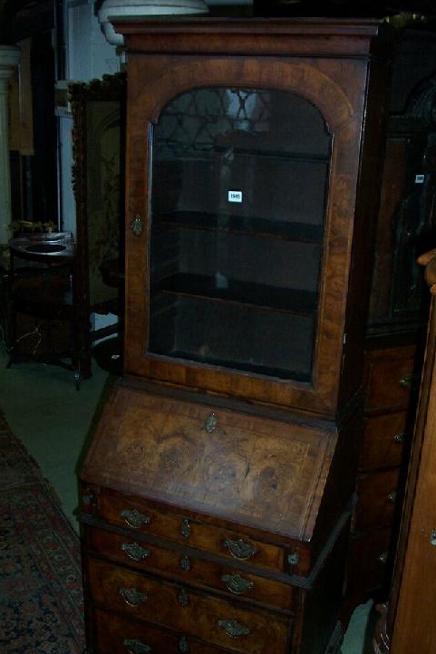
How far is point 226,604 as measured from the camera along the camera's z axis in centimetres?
197

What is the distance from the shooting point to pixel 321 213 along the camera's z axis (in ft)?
6.73

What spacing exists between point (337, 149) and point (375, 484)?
4.18 ft

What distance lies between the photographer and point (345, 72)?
1.63 meters

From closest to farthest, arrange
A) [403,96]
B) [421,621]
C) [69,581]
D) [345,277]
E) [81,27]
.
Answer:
1. [421,621]
2. [345,277]
3. [403,96]
4. [69,581]
5. [81,27]

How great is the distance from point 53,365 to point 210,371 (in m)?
3.16

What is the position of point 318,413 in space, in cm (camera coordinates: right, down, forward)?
(27, 23, 189)

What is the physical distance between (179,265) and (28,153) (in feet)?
15.8

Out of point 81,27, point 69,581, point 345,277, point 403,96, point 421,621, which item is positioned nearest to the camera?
point 421,621

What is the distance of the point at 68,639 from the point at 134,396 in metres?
1.05

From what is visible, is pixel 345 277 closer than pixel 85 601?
Yes

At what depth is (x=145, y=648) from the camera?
2.16 metres

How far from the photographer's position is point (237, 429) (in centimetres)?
196

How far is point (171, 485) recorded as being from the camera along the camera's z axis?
1.97m

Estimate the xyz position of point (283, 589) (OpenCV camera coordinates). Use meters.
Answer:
(0.17, 0.70, 1.88)

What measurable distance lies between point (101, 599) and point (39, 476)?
1.46m

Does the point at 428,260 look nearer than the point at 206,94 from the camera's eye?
Yes

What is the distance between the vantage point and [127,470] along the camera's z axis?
80.2 inches

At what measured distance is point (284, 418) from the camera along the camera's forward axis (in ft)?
6.30

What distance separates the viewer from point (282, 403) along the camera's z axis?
1.92 metres

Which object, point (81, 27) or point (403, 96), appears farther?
point (81, 27)

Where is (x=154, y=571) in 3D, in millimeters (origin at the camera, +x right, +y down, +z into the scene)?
(-186, 716, 2059)

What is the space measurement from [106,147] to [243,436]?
2968 millimetres
